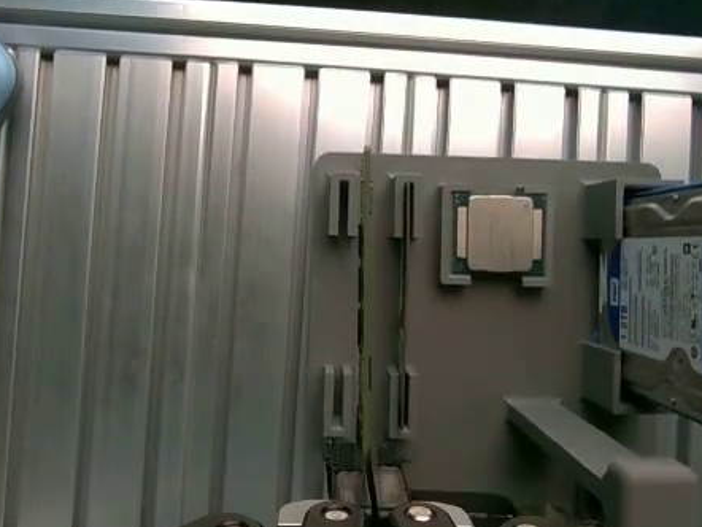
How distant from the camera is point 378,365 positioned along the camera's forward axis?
1.196 ft

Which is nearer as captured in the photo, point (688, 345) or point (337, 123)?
point (688, 345)

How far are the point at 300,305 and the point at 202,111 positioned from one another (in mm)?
130

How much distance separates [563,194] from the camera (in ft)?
1.217

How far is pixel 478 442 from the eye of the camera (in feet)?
1.213

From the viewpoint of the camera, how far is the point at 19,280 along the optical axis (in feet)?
1.191

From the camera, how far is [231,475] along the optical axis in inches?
14.60

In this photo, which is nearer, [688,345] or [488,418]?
[688,345]

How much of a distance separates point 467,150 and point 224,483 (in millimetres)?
244

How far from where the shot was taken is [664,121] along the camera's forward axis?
382 mm

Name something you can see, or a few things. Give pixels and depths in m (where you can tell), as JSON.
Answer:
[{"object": "square silver processor chip", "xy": [497, 232], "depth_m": 0.354}, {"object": "blue-labelled hard drive", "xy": [698, 315], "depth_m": 0.272}, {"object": "ribbed metal table", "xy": [145, 315], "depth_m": 0.367}, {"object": "ram", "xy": [367, 315]}, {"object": "grey parts holder", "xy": [462, 362], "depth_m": 0.368}]

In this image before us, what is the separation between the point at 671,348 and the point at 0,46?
0.372 m

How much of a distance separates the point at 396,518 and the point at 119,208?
30.2cm

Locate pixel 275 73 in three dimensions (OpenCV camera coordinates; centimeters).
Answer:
(-4.6, -11.4, 37.0)

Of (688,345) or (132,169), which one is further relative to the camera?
(132,169)

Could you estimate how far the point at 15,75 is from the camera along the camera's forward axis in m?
0.325

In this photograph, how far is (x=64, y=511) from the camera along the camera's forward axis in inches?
14.46

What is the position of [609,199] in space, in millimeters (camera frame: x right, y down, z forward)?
(139, -35, 339)
